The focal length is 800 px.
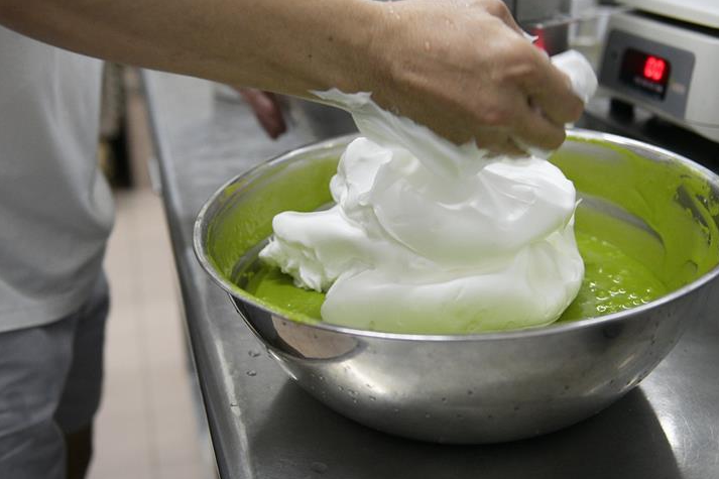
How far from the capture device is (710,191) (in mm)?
904

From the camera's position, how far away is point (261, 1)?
0.69 m

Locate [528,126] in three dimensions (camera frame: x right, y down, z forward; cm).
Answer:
(15, -10, 71)

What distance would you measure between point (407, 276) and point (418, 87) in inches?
8.4

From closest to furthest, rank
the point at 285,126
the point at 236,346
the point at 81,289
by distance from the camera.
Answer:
the point at 236,346
the point at 81,289
the point at 285,126

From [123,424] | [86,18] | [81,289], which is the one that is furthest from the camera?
[123,424]

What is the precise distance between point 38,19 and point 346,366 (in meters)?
0.41

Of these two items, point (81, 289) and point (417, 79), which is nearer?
point (417, 79)

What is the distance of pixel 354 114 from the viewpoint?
2.60ft

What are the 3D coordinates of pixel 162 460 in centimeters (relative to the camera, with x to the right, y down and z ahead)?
(-57, 64, 231)

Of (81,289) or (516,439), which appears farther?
(81,289)

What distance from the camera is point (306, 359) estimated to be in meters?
0.74

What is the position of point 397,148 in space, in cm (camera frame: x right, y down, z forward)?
(4, -9, 84)

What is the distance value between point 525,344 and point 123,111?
11.1ft

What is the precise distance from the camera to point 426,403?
0.72m

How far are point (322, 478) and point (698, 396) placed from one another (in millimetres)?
408

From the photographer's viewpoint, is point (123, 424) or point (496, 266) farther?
point (123, 424)

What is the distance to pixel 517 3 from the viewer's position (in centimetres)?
125

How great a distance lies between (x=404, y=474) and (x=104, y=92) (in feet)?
10.4

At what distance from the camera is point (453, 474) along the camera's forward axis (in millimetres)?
761

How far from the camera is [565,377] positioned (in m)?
0.70

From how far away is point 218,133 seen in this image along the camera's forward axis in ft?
5.50

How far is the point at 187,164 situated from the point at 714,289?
93cm
